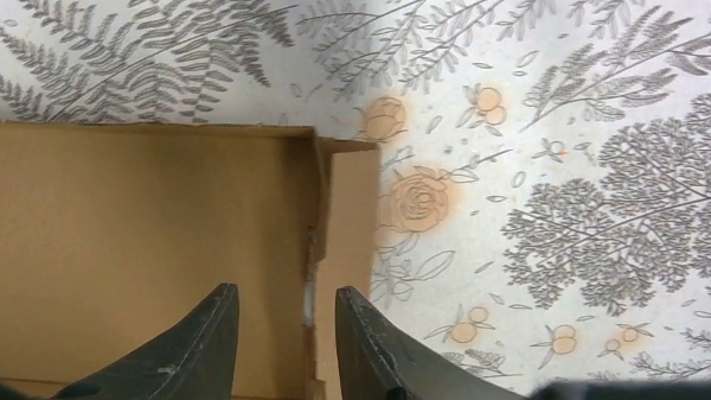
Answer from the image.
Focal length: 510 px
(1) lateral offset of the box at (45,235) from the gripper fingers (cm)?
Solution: 11.6 to the left
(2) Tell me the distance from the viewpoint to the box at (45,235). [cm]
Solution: 24.4
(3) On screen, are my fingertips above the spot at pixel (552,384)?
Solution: yes
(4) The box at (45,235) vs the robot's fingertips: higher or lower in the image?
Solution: higher
